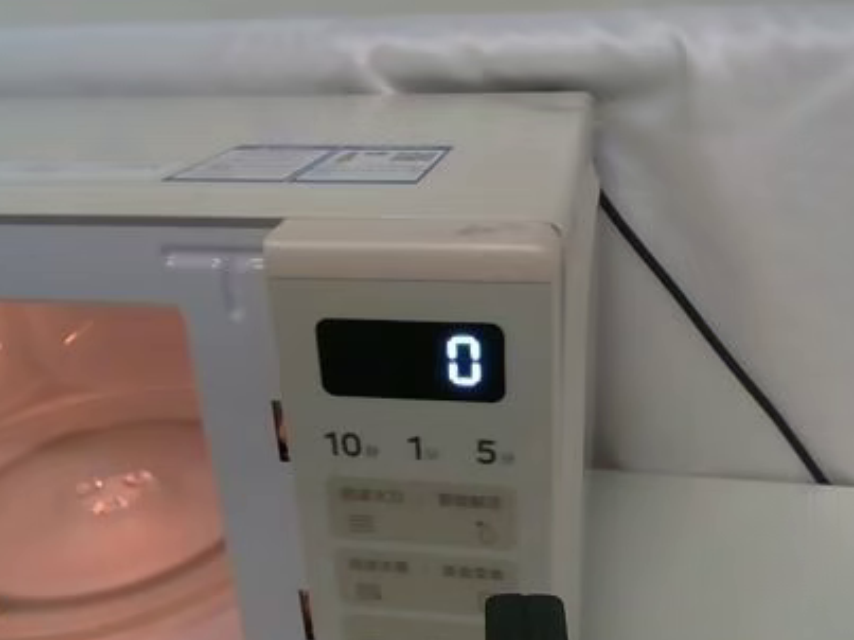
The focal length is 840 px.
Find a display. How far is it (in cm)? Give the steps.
Location: (443, 361)
Endpoints: (317, 357), (504, 363)
Apparent size = √((504 - 317)² + (363 - 357)²) = 187 px
Physical size ≈ 5.2 cm
Distance = focal length × physical size / apparent size = 840 × 5.2 / 187 = 23.4 cm
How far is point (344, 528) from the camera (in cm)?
25.7
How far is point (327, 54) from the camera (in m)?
0.487
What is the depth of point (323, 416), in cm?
24.2
